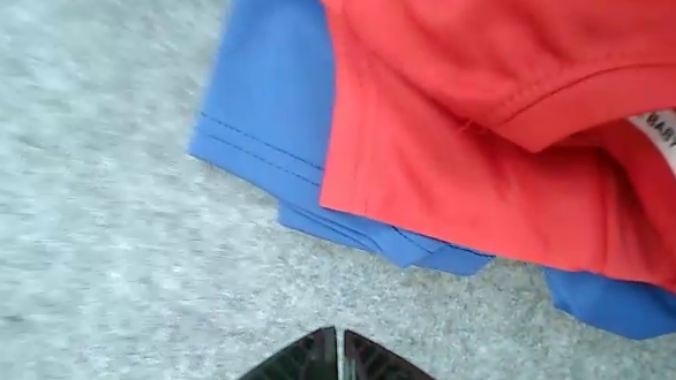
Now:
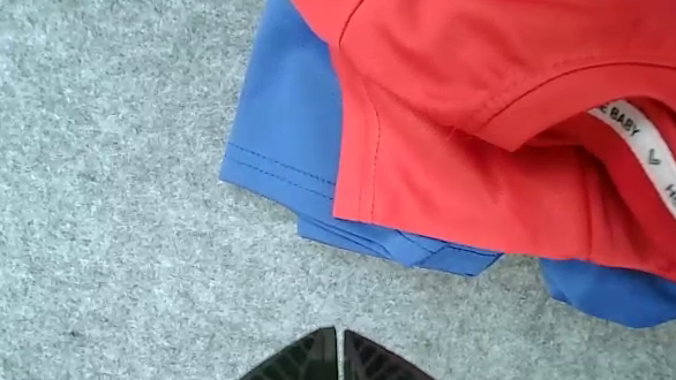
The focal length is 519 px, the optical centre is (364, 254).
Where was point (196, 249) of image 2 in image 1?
[159, 231]
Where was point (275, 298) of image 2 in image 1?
[248, 289]
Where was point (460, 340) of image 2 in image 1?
[447, 339]
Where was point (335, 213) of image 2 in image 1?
[322, 202]
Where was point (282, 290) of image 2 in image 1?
[256, 280]
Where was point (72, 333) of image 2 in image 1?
[12, 317]
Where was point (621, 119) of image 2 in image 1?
[659, 126]
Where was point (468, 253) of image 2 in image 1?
[467, 254]
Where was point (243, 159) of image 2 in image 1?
[217, 133]
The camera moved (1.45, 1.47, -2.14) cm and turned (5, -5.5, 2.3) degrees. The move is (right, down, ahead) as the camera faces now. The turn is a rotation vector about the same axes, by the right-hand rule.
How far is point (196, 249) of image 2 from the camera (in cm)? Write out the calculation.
In image 1: (159, 231)
Lens distortion: small
With the camera's turn undone = (159, 231) rotated by (-5, 5.5, -2.3) degrees = (215, 283)
Shift in y = 283 − 249 = 34 px
Pixels from centre = 283 − 254 = 29 px
Depth = (focal length × move down − pixels from centre × move ahead) ÷ shift = (519 × 1.47 − 29 × (-2.14)) ÷ 34 = (762.93 − (-62.06)) ÷ 34 = 824.99 ÷ 34 = 24.3 cm
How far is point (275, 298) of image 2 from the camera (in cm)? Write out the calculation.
In image 1: (248, 289)
Lens distortion: small
With the camera's turn undone = (248, 289) rotated by (-5, 5.5, -2.3) degrees = (301, 338)
Shift in y = 338 − 298 = 40 px
Pixels from centre = 338 − 254 = 84 px
Depth = (focal length × move down − pixels from centre × move ahead) ÷ shift = (519 × 1.47 − 84 × (-2.14)) ÷ 40 = (762.93 − (-179.76)) ÷ 40 = 942.69 ÷ 40 = 23.6 cm
